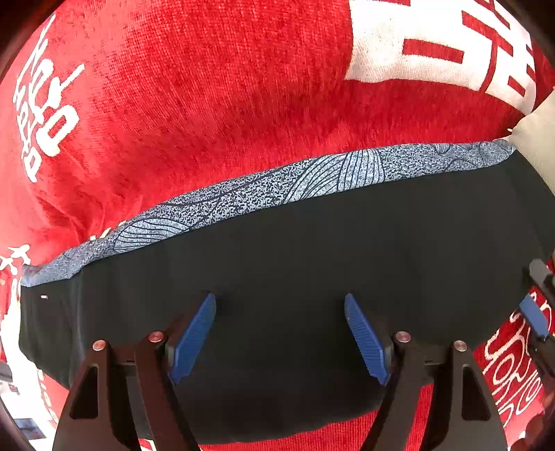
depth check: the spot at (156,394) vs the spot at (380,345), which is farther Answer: spot at (380,345)
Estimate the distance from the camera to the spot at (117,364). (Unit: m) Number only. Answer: 0.055
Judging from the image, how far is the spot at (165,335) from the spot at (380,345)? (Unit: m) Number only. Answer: 0.087
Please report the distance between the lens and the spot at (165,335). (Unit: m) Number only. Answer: 0.073
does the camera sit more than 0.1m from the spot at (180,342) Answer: Nope
